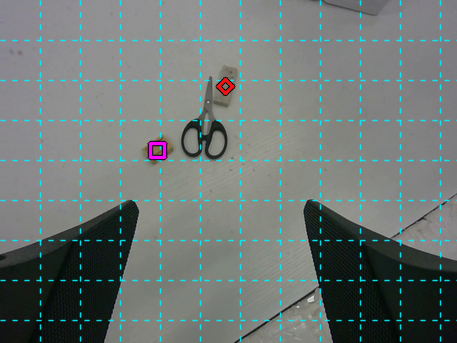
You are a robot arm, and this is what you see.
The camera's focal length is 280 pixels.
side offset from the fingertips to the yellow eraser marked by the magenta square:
Left by 3 inches.
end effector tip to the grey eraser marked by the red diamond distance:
10 inches.
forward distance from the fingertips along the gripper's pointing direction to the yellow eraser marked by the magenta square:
7 inches.
